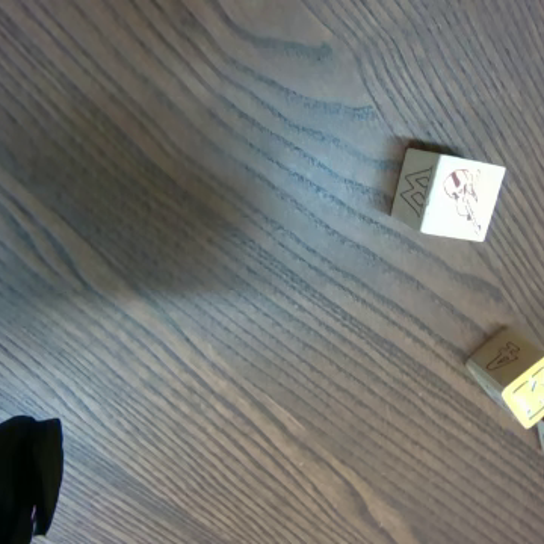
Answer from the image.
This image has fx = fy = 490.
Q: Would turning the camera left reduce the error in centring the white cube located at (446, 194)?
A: no
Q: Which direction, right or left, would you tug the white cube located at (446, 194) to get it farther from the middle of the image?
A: right
